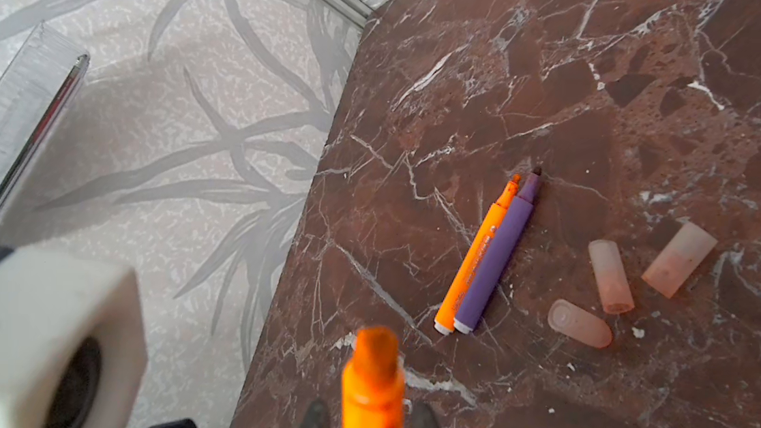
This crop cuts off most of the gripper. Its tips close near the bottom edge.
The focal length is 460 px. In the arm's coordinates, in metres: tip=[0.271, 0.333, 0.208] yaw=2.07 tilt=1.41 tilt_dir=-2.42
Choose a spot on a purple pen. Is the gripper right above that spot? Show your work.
Purple pen: at (504, 242)
Spot straight below the gripper: (356, 422)
Offset right in the image ≈ -0.068 m, ignoring height (the point only appears right of the landing spot because of the viewpoint)
Offset up in the image ≈ 0.168 m
Image right, in the arm's axes = (cos(yaw), sin(yaw)) = (cos(2.07), sin(2.07)) = (-0.479, 0.878)
Image up, in the arm's axes = (-sin(yaw), cos(yaw)) = (-0.878, -0.479)
Move = offset right * image right + offset up * image up = -0.068 * (-0.479, 0.878) + 0.168 * (-0.878, -0.479) = (-0.115, -0.140) m
Target = tip + move = (0.271, 0.333) + (-0.115, -0.140) = (0.156, 0.193) m
Distance to move = sqrt((-0.115)^2 + (-0.140)^2) = 0.181 m
Lined up (within 0.02 m)? 0.181 >= 0.02, so no
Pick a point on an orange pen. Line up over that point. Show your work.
Orange pen: at (444, 321)
Spot straight below the gripper: (356, 422)
Offset right in the image ≈ -0.132 m, ignoring height (the point only appears right of the landing spot because of the viewpoint)
Offset up in the image ≈ 0.139 m
Image right, in the arm's axes = (cos(yaw), sin(yaw)) = (cos(2.07), sin(2.07)) = (-0.479, 0.878)
Image up, in the arm's axes = (-sin(yaw), cos(yaw)) = (-0.878, -0.479)
Move = offset right * image right + offset up * image up = -0.132 * (-0.479, 0.878) + 0.139 * (-0.878, -0.479) = (-0.059, -0.182) m
Target = tip + move = (0.271, 0.333) + (-0.059, -0.182) = (0.212, 0.151) m
Distance to move = sqrt((-0.059)^2 + (-0.182)^2) = 0.191 m
Lined up to begin with (within 0.02 m)? 0.191 >= 0.02, so no
